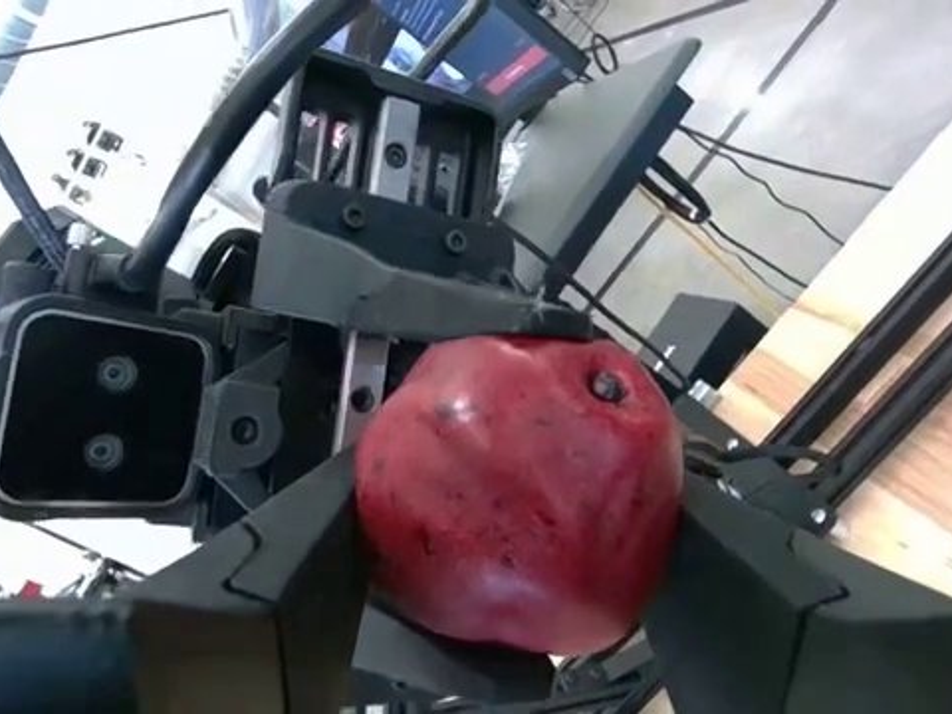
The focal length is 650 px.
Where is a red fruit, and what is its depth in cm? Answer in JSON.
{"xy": [518, 486], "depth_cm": 7.7}
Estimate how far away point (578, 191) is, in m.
0.816
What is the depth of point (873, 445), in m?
0.444
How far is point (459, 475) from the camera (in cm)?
7.9
